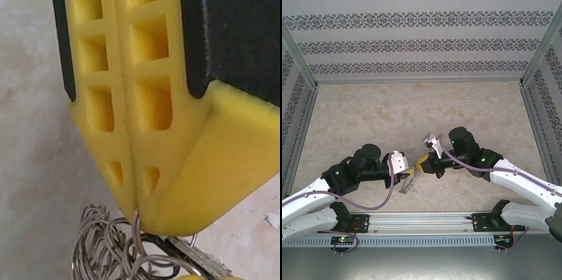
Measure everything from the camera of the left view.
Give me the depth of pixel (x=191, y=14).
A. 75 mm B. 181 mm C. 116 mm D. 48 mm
A
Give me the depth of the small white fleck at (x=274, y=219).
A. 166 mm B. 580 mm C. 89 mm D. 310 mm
D
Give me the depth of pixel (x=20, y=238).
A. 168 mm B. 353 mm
B
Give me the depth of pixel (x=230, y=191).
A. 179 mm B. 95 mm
B
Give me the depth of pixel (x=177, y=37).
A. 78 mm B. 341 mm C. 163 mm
A
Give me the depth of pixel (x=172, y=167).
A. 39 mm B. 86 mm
B
